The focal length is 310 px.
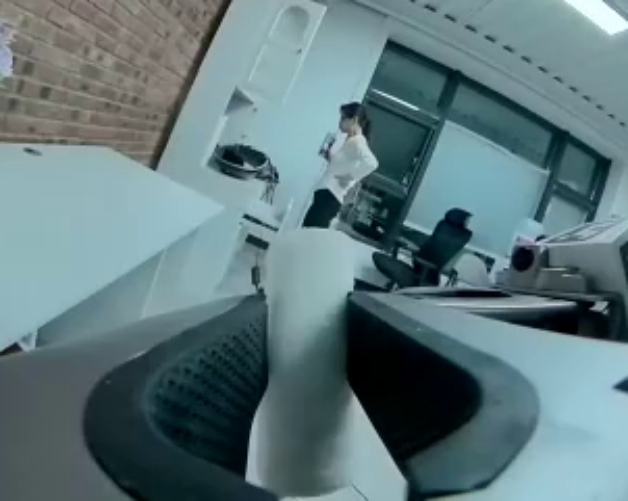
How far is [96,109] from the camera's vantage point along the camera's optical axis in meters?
0.967

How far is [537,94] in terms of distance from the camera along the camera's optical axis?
264.2cm

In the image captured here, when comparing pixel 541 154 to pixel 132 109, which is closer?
pixel 132 109

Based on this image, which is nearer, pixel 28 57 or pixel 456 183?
pixel 28 57

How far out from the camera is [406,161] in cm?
320.1

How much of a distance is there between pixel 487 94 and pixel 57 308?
3948 mm

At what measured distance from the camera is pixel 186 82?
1531 millimetres

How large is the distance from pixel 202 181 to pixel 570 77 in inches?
146.25

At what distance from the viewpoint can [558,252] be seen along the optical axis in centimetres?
20.0

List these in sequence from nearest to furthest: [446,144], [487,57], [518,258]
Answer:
[518,258], [487,57], [446,144]

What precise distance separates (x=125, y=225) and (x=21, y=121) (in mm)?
517

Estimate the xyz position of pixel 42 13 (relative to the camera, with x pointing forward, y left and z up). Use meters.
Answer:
(0.498, 0.744, 0.569)

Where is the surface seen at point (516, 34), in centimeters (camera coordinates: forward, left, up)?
(215.9, -198.1, 187.5)

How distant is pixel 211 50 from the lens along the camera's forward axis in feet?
4.725

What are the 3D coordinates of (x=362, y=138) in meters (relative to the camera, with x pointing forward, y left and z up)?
(2.093, -0.355, 0.779)

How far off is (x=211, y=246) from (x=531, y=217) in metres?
3.650

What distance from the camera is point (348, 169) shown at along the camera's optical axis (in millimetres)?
2159

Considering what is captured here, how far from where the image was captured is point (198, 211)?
1021 mm

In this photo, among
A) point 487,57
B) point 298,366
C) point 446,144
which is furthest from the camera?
point 446,144

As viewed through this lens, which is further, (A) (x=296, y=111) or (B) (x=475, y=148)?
(B) (x=475, y=148)

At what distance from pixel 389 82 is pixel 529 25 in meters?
1.489

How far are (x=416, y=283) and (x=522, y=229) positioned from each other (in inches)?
54.63

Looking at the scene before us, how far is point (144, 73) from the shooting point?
1.126 meters
